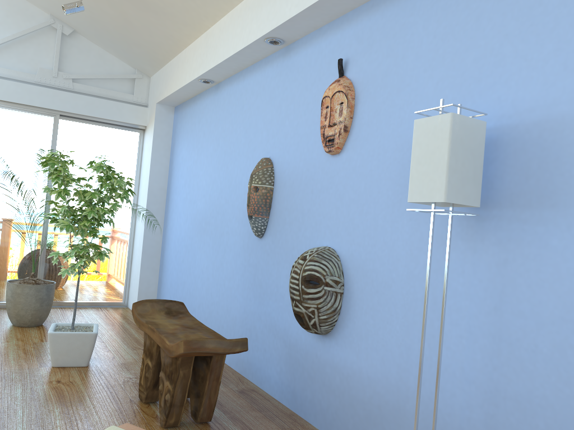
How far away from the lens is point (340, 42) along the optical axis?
8.87 feet

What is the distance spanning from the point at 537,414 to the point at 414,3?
172cm

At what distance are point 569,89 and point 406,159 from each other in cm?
73

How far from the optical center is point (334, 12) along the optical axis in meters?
2.68

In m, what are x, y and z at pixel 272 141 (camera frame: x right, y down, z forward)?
(-0.10, -0.48, 3.29)

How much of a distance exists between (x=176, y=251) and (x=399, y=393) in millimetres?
3141

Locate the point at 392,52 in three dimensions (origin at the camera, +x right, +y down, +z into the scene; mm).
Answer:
(492, -762, 2325)

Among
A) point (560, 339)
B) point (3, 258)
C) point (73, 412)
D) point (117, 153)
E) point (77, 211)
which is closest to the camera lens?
point (560, 339)

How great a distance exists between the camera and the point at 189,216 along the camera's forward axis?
4.57m

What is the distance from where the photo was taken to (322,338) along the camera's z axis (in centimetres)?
260

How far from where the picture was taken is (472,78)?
1908 millimetres

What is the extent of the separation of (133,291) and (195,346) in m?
3.41

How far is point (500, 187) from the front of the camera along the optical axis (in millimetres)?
1756

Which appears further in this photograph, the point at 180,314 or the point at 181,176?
the point at 181,176

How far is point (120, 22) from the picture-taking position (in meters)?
4.53

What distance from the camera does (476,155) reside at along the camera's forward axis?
5.63 feet

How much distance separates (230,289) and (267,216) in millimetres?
748

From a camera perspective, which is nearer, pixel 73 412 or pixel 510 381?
pixel 510 381

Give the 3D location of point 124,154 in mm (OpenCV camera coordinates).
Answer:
(-1782, -668, 5459)

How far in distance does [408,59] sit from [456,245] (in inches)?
34.6

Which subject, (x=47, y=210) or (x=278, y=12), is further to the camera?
(x=47, y=210)

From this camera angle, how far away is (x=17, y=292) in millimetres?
4084

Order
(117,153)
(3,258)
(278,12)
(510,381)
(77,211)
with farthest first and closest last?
(117,153) > (3,258) > (77,211) > (278,12) > (510,381)
